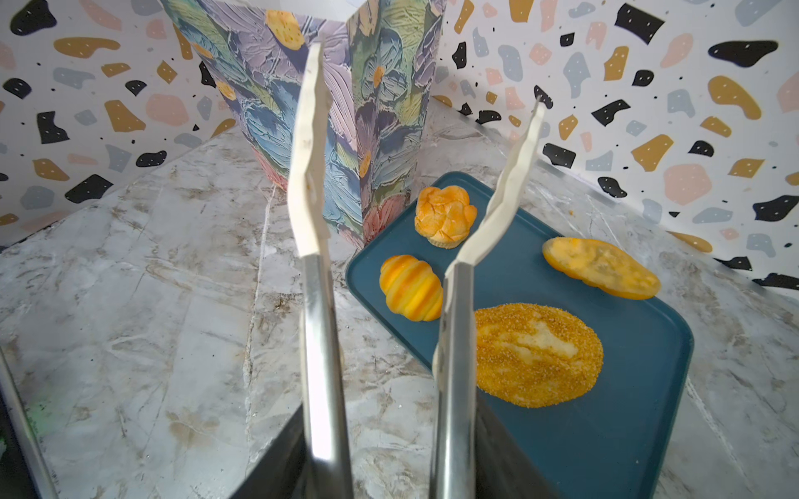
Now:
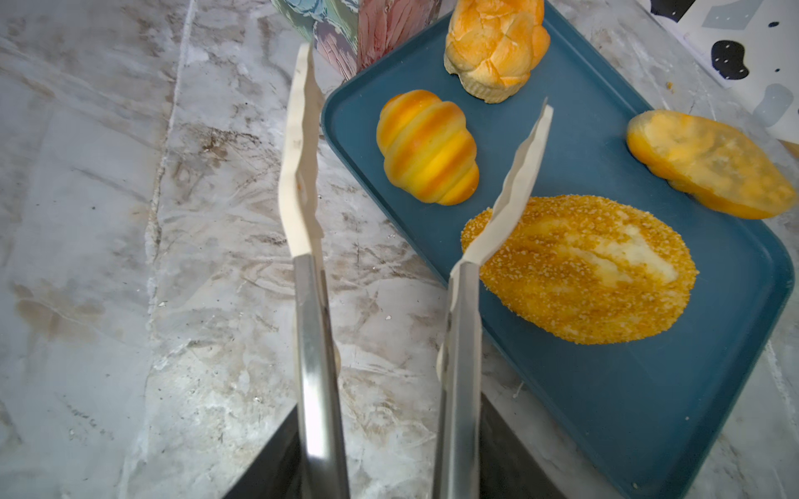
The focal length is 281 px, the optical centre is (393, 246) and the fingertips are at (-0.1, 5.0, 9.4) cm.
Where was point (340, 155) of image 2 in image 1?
[358, 298]
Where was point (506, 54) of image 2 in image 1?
[450, 226]
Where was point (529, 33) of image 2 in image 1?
[461, 212]
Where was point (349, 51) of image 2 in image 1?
[359, 238]
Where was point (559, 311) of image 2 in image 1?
[506, 385]
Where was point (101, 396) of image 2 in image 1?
[218, 485]
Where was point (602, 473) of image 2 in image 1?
out of view
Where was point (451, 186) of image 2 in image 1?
[429, 309]
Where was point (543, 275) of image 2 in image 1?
[490, 362]
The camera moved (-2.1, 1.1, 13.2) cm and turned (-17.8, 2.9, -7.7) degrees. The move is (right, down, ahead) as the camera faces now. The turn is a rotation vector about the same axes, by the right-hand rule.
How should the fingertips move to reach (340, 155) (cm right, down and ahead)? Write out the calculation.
Same point in image 1: (358, 298)
Lens distortion: small, but non-square pixels can throw off triangulation
Depth by eye ≈ 21.6 cm
Right of the camera ≈ -4.0 cm
Down from the camera ≈ -6.6 cm
Offset = (right, down, depth) − fingertips = (-4.0, -6.6, 21.6) − (-0.1, 5.0, 9.4) = (-3.9, -11.6, 12.2) cm
Is that point where the fingertips would close? no
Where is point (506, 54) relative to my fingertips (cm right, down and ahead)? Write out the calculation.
Same point in image 1: (450, 226)
Lens distortion: small, but non-square pixels can throw off triangulation
Depth by eye ≈ 21.7 cm
Right of the camera ≈ 8.8 cm
Down from the camera ≈ -14.0 cm
Offset = (right, down, depth) − fingertips = (8.8, -14.0, 21.7) − (-0.1, 5.0, 9.4) = (8.9, -19.0, 12.3) cm
Is that point where the fingertips would close? no
